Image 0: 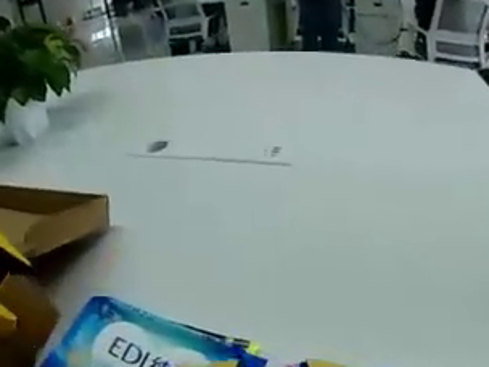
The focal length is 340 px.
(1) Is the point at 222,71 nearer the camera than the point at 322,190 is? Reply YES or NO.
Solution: NO
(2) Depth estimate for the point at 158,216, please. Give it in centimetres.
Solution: 43.5
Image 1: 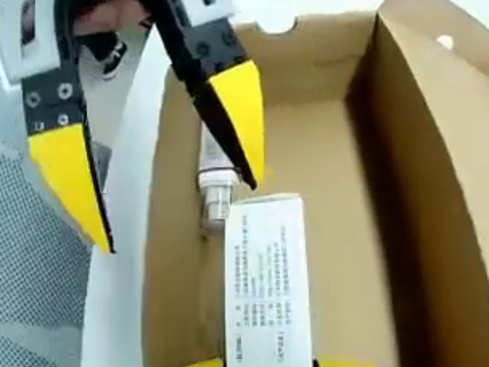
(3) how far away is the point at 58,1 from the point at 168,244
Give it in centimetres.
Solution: 13.3
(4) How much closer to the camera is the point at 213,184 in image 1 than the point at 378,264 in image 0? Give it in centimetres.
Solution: 8.8
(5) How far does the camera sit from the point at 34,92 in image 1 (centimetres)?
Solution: 9.8
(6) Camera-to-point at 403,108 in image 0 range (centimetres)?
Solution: 60.9
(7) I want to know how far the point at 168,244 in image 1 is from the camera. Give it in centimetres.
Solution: 18.1
